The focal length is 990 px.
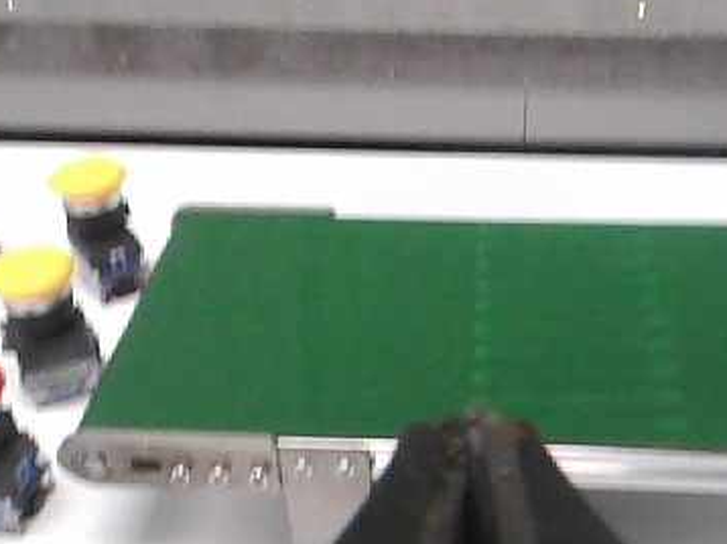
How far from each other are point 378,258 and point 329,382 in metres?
0.083

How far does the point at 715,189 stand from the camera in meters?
0.606

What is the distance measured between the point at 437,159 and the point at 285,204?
107 mm

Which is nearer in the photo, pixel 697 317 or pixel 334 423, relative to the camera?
pixel 334 423

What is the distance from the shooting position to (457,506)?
10.1 centimetres

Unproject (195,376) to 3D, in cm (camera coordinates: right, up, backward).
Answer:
(-6.5, -4.1, -40.1)

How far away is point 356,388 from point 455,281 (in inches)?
3.11

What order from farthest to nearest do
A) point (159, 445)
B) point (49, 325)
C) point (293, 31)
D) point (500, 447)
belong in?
1. point (293, 31)
2. point (49, 325)
3. point (159, 445)
4. point (500, 447)

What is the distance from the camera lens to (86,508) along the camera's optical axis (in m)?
0.439

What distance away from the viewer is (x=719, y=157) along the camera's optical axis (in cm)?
63.9

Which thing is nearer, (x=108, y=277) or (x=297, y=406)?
(x=297, y=406)

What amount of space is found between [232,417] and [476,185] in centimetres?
29.2

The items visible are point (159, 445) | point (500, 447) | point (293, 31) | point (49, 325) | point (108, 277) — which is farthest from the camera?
point (293, 31)

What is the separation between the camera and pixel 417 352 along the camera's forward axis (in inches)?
15.94

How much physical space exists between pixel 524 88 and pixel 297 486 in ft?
1.088

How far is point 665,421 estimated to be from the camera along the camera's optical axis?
363 millimetres

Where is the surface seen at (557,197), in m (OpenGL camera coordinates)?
(0.120, 0.046, -0.607)

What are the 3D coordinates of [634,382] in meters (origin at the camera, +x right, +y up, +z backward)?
(0.106, -0.043, -0.381)

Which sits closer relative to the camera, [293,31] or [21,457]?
[21,457]

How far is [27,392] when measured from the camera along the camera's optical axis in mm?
481

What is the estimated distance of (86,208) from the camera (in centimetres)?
51.2

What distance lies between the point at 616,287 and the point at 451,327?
0.254 feet

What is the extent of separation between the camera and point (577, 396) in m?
0.378
